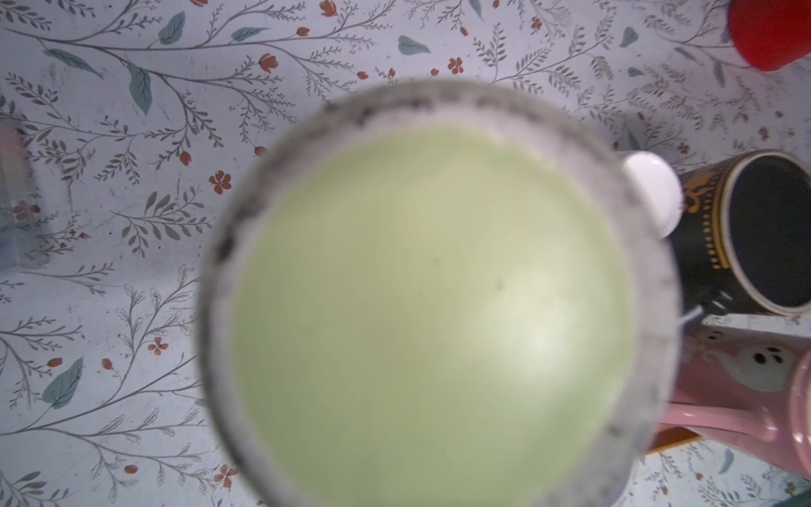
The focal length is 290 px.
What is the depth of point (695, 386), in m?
0.218
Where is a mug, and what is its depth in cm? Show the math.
Position in the image: (741, 235)
Endpoints: (740, 155), (740, 312)
Span in the image = 312 − 155 = 157 px
Physical span ≈ 9.5 cm
Depth = focal length × physical span ÷ span in the image = 290 × 9.5 ÷ 157 = 17.5 cm
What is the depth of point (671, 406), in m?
0.209
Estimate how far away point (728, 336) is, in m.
0.218
